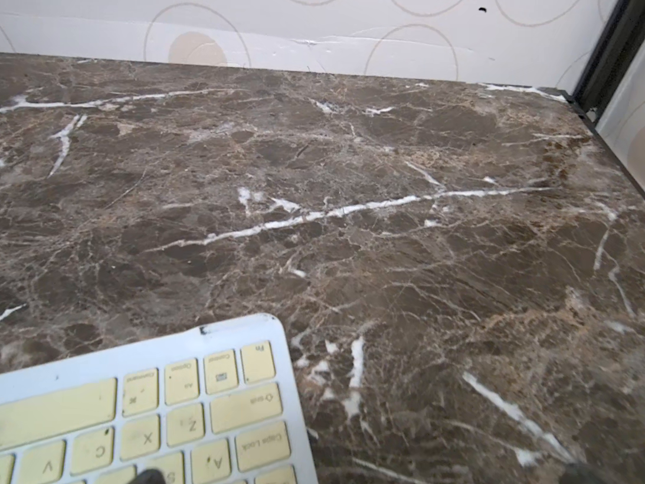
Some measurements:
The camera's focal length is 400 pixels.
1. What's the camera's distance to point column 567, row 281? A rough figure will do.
about 0.23 metres
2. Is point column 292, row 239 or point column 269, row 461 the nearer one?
point column 269, row 461
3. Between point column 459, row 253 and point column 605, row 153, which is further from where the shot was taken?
point column 605, row 153
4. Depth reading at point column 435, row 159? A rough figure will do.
about 0.31 metres
